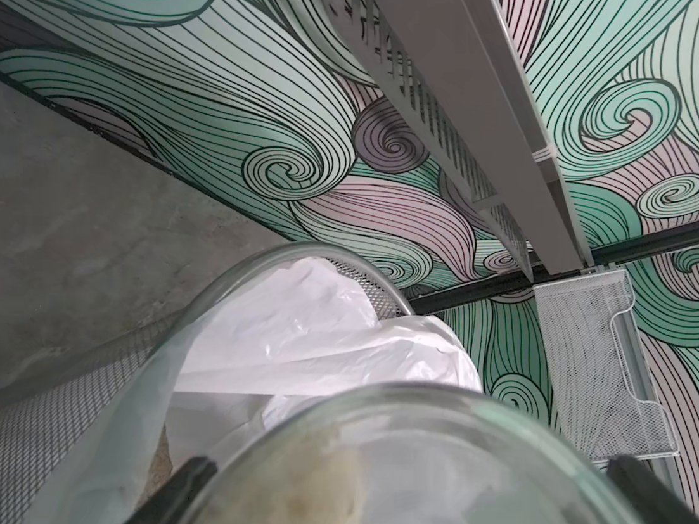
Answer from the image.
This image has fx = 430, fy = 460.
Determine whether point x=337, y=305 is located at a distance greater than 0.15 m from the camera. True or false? True
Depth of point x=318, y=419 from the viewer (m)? Approx. 0.083 m
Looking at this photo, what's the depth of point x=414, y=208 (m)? Approx. 0.644 m
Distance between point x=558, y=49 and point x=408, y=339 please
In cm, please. Approx. 31.4 cm
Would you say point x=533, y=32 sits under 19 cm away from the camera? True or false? False
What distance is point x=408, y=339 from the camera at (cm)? Approx. 29.2 cm
